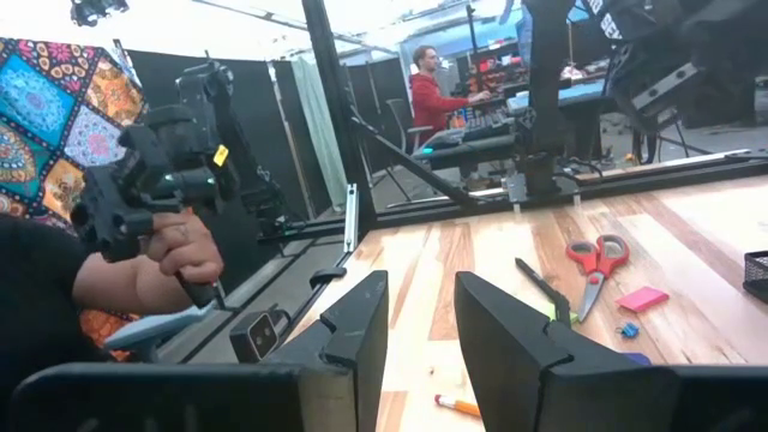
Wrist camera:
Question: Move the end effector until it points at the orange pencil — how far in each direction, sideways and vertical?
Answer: right by 0.042 m and down by 0.206 m

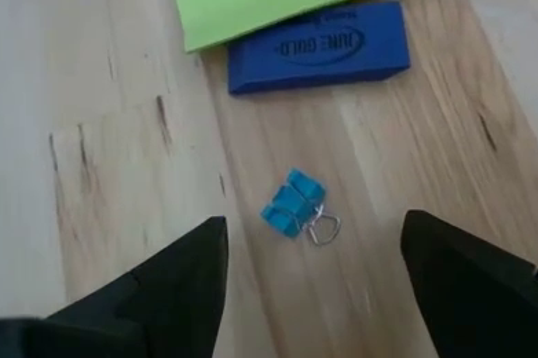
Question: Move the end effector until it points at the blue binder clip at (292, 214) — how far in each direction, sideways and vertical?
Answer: left by 0.007 m and up by 0.008 m

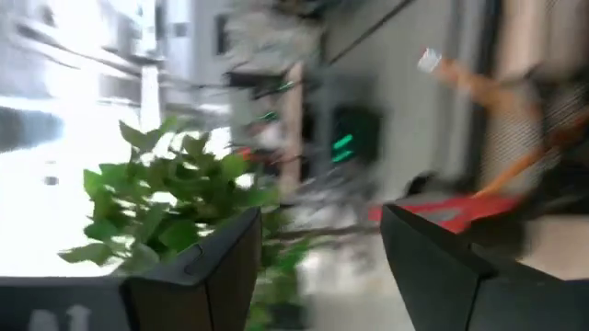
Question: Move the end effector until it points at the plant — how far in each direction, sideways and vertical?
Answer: left by 0.124 m and down by 0.063 m

